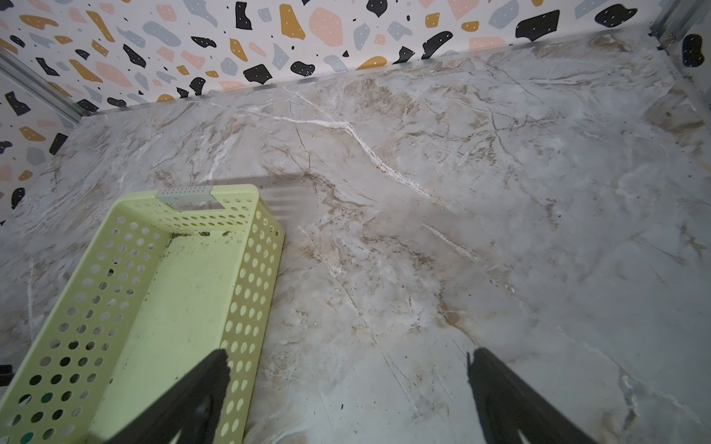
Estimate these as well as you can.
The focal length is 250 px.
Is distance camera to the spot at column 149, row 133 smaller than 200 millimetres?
no
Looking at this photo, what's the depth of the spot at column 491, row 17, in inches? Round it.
~15 inches
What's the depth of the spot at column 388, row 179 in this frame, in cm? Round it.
~33 centimetres
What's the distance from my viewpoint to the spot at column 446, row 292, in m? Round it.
~0.25 metres
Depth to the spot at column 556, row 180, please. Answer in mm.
~278 millimetres
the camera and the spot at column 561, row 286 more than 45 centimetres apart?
no
